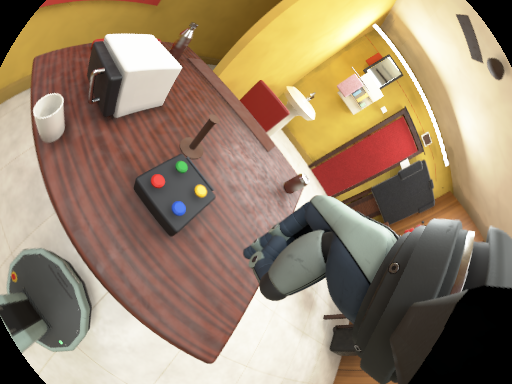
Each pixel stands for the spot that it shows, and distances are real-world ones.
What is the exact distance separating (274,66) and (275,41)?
20.32 inches

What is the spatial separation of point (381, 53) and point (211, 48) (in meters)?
3.052

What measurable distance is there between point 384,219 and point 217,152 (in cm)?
387.2

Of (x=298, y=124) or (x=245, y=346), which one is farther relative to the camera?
(x=298, y=124)

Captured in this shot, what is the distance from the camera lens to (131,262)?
28.5cm

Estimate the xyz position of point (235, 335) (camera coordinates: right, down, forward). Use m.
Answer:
(-0.162, 1.137, 1.020)

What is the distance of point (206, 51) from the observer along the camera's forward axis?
221.4 centimetres

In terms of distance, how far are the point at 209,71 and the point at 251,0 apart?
2312 mm

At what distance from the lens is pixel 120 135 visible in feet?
1.200

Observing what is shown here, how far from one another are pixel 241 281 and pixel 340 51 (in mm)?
3583

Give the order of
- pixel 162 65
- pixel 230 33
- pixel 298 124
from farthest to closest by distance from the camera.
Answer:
pixel 298 124 > pixel 230 33 > pixel 162 65

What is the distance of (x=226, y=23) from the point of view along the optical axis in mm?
1765

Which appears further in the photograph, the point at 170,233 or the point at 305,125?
the point at 305,125

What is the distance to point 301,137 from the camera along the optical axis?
3.306m

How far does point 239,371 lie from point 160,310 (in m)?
1.324

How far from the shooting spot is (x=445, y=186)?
2138 mm

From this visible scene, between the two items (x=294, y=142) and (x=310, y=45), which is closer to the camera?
(x=310, y=45)

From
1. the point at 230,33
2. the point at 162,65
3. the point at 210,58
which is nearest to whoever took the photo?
the point at 162,65

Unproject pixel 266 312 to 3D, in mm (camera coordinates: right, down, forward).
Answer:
(97, 1113, 1314)

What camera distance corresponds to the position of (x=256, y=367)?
93.9 centimetres

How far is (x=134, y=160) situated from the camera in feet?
1.245

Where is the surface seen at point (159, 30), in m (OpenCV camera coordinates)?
(-1.192, -1.995, 1.194)

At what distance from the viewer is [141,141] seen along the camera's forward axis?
0.412m
